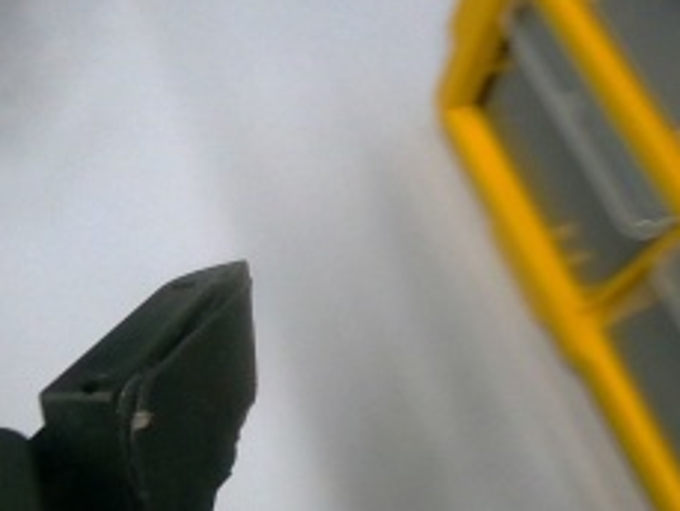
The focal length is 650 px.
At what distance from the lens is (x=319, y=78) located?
352 mm

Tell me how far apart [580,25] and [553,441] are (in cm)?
17.6

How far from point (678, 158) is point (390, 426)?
0.514 feet

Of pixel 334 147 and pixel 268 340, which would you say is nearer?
pixel 268 340

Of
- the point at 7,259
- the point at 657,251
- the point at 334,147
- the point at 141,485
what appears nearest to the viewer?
the point at 141,485

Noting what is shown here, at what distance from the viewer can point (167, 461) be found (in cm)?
7.5

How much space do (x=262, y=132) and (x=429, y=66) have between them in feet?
0.35

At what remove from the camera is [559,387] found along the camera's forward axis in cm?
29.0

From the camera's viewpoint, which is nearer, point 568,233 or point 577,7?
point 577,7

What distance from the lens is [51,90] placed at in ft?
1.08

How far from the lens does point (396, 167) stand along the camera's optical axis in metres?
0.33

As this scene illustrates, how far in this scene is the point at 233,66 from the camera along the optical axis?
1.144 feet

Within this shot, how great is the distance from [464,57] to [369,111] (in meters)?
0.07

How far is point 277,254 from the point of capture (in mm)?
304

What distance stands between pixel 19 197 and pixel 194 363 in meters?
0.25

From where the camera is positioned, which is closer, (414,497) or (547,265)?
(414,497)

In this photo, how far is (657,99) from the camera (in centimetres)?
20.9

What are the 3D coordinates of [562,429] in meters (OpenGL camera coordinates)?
(0.102, -0.079, -0.282)

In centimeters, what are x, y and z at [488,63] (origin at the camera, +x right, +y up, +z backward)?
(7.0, 8.9, -29.6)

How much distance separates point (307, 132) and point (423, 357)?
13.0 cm

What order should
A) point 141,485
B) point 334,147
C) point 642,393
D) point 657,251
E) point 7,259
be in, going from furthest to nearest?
1. point 334,147
2. point 7,259
3. point 642,393
4. point 657,251
5. point 141,485

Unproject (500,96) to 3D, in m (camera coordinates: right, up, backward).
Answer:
(0.077, 0.076, -0.303)

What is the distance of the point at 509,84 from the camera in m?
0.29
